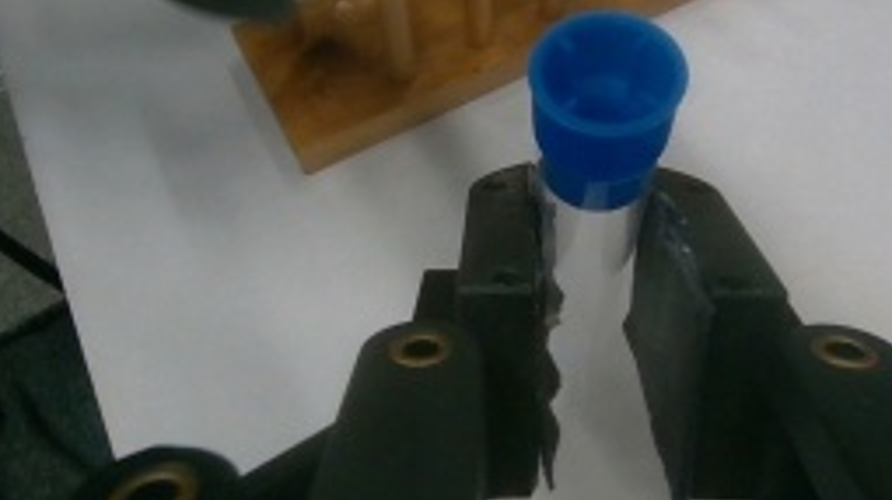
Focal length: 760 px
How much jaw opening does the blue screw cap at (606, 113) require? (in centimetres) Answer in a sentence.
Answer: The blue screw cap at (606, 113) is roughly 1.2 centimetres across.
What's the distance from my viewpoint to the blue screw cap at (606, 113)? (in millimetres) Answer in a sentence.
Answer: The blue screw cap at (606, 113) lies at roughly 68 millimetres from the camera.
